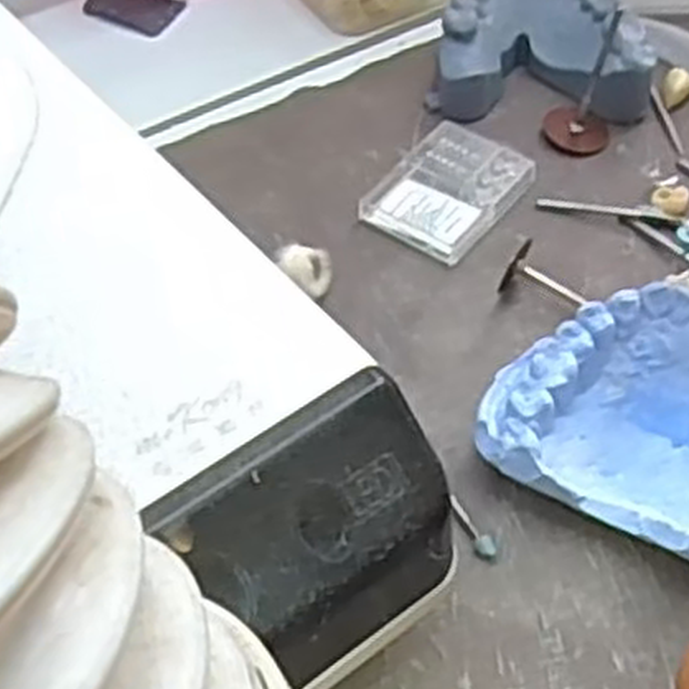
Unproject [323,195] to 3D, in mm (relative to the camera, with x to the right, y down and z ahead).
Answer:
(-6, -44, 330)

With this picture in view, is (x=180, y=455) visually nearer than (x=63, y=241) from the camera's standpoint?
Yes

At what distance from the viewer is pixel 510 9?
0.36 metres

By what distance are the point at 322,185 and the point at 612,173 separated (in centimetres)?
8.7

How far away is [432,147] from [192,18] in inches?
4.53

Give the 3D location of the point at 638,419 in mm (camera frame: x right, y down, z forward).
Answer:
(71, 18, 263)

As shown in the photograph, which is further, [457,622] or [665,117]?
[665,117]

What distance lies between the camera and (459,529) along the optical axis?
0.26 metres

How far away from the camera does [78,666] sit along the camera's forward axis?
8.1 centimetres

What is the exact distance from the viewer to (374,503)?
19.7cm

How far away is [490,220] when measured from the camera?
31.8 centimetres

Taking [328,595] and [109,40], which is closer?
[328,595]

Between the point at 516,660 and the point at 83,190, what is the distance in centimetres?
13.8

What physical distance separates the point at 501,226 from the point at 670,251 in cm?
4.8

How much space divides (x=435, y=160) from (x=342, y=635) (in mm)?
171

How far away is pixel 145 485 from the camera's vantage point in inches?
7.38

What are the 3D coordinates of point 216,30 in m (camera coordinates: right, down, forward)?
(-0.045, -0.110, 0.391)

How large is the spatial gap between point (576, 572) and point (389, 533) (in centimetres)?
6.9

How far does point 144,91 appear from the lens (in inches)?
14.50

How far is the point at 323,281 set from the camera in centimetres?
30.2

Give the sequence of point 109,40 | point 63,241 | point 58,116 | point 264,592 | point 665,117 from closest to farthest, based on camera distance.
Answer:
point 264,592 < point 63,241 < point 58,116 < point 665,117 < point 109,40

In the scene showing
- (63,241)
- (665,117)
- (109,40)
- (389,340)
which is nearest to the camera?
(63,241)

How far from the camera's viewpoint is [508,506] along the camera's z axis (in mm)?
259
